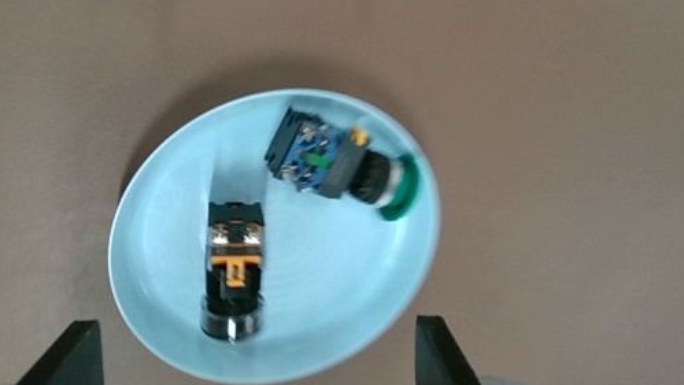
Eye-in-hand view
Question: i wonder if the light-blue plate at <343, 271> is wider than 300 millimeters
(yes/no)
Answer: no

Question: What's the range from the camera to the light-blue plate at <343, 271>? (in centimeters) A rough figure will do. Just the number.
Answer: 33

